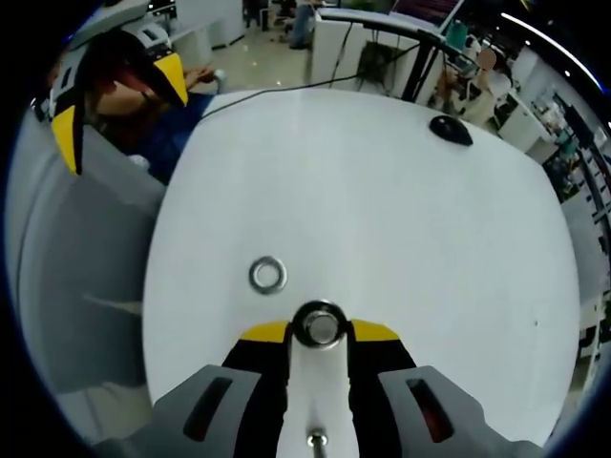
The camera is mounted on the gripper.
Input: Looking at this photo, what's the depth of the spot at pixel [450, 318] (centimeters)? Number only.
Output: 17.3
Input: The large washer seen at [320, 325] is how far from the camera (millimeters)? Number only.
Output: 125
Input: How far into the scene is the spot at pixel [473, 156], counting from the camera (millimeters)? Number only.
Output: 288
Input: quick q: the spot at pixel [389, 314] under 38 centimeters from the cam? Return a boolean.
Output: True
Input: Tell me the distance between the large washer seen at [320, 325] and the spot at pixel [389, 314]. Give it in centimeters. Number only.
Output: 8.7
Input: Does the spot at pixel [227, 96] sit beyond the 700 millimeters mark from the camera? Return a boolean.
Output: False
